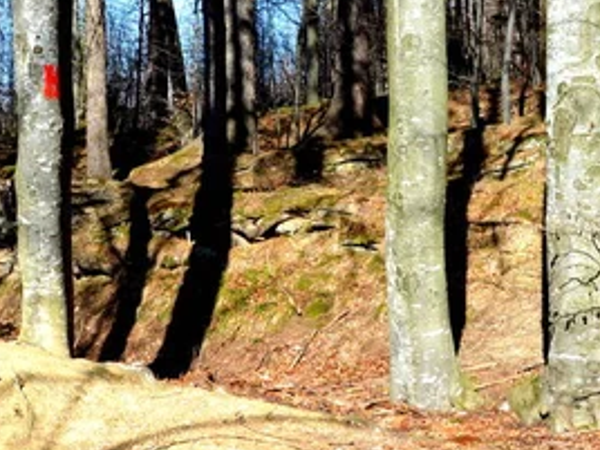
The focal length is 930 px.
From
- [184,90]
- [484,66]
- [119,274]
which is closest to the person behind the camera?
[119,274]

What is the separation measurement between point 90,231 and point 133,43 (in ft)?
76.8

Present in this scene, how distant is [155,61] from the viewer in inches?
780

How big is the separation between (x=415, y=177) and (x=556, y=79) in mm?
1071

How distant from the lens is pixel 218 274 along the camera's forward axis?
10.8 meters

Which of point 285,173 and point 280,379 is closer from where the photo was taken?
point 280,379

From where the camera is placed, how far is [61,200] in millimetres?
6427

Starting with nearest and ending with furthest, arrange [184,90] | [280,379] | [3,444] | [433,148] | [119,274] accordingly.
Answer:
[3,444]
[433,148]
[280,379]
[119,274]
[184,90]

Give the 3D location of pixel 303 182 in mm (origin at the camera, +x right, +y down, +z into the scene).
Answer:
(48, -545, 11886)

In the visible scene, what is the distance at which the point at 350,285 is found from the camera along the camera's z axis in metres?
9.85

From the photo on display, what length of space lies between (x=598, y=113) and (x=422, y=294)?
158 centimetres

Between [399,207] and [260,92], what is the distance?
2101 centimetres

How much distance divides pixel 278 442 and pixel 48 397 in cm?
138

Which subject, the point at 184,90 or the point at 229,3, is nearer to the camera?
the point at 229,3

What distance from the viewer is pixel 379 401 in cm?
631

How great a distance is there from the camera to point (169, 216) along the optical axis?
1155 cm

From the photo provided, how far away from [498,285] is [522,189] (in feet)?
5.09

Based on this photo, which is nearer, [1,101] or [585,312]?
[585,312]

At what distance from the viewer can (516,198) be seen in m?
10.0

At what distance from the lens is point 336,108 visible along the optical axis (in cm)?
1478

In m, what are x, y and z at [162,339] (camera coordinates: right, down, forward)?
(-1.49, 1.24, 10.19)

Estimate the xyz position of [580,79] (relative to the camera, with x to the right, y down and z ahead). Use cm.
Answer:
(167, -86, 547)

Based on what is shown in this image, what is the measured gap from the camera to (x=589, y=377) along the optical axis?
211 inches
